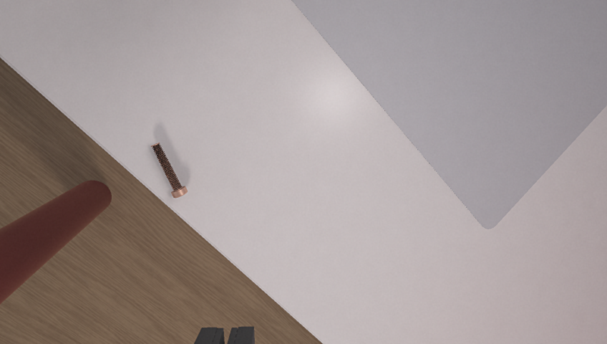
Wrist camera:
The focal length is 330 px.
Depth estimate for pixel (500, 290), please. 29.3 centimetres.
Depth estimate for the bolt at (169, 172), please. 20.1 centimetres.
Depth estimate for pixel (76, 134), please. 85.5 centimetres.
